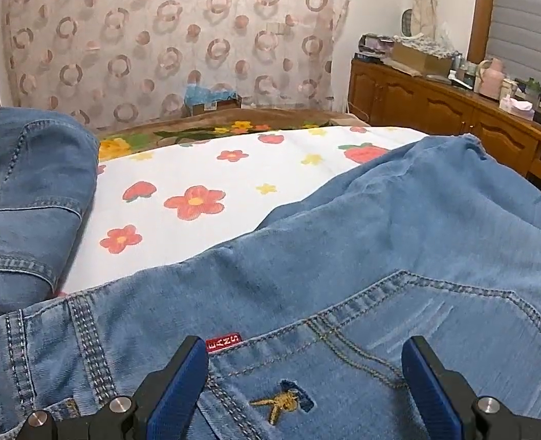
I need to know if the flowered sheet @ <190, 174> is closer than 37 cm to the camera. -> yep
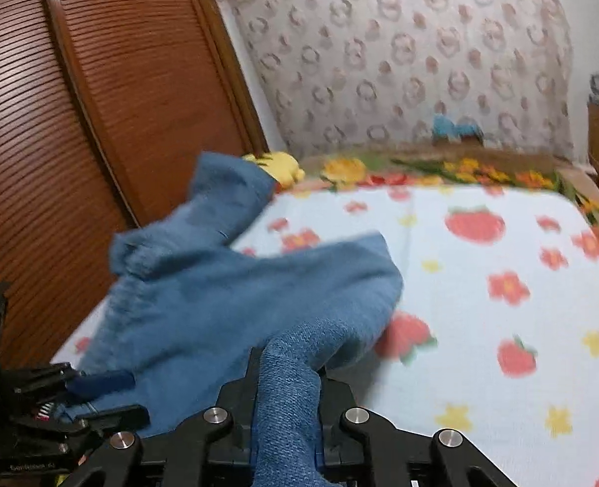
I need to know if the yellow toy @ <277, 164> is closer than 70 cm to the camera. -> nope
